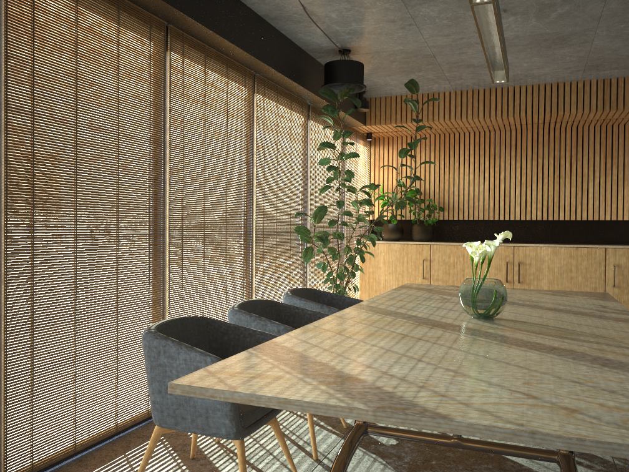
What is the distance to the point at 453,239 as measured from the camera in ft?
30.8

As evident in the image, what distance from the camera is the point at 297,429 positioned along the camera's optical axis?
4.06 meters

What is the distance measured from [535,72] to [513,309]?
438cm

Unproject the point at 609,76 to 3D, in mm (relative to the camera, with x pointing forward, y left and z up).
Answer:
(7229, -3853, 2084)

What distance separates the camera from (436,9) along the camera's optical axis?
5.08m

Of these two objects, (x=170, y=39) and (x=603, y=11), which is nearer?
(x=170, y=39)

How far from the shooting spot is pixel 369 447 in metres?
3.73

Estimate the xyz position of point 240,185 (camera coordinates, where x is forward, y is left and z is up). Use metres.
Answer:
(5.72, 0.76, 0.52)

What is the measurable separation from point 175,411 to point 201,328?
631 mm

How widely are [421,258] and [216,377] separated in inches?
278

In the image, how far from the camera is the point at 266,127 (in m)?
5.95

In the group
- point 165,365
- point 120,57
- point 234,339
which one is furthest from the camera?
point 120,57

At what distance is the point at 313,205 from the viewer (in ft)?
23.8

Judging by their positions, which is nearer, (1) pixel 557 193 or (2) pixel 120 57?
(2) pixel 120 57

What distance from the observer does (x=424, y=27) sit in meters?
5.52

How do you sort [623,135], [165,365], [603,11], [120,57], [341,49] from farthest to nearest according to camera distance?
[623,135] → [341,49] → [603,11] → [120,57] → [165,365]

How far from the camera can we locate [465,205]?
911 centimetres

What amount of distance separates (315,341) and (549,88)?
6378 millimetres

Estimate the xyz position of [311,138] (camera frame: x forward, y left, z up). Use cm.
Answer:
(714, 4, 126)

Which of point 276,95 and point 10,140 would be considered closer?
point 10,140

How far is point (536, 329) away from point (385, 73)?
16.1 ft

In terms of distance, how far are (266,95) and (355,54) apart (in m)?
1.25

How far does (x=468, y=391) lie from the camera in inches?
74.1
